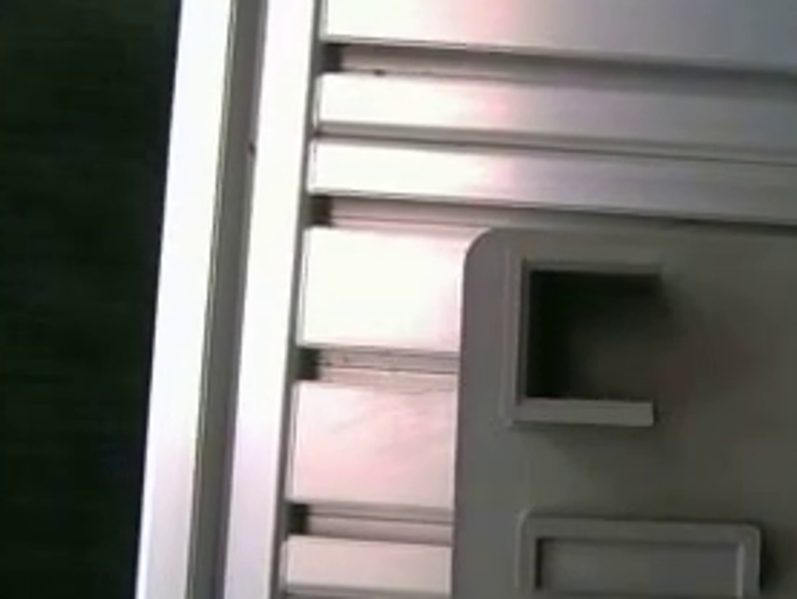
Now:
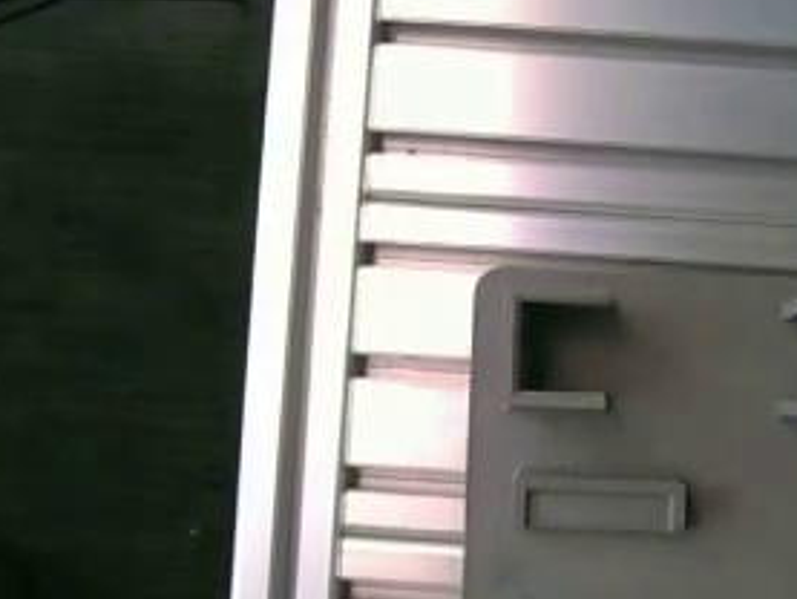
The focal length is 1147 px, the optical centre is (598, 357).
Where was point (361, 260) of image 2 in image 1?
[310, 219]
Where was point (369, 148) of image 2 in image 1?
[322, 66]
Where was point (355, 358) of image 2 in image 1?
[301, 353]
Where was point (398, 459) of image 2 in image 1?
[361, 492]
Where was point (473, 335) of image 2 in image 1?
[463, 320]
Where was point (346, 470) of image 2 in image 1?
[289, 508]
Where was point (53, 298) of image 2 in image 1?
[8, 293]
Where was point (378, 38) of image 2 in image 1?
out of view
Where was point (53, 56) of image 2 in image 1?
[9, 28]
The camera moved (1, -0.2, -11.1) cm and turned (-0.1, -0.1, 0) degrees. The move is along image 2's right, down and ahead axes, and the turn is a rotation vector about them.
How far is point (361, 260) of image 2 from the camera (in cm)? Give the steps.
In image 1: (310, 219)
Lens distortion: small
Without the rotation = (310, 219) rotated by (0.1, 0.1, 0) degrees = (312, 217)
Disparity in x = 312 - 361 = -49 px
Pixels from centre = 312 - 598 = -286 px
Depth = (focal length · move right - pixels from centre · move ahead) / disparity = (1147 · 1 - (-286) · (-11.1)) / (-49) = (1147 - 3174.6) / (-49) = -2027.6 / (-49) = 41.4 cm
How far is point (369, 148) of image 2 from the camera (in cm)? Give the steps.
In image 1: (322, 66)
Lens distortion: small
Without the rotation = (322, 66) rotated by (0.1, 0.1, 0) degrees = (324, 64)
Disparity in y = 64 - 148 = -84 px
Pixels from centre = 64 - 357 = -293 px
Depth = (focal length · move down - pixels from centre · move ahead) / disparity = (1147 · (-0.2) - (-293) · (-11.1)) / (-84) = (-229.4 - 3252.3) / (-84) = -3481.7 / (-84) = 41.4 cm
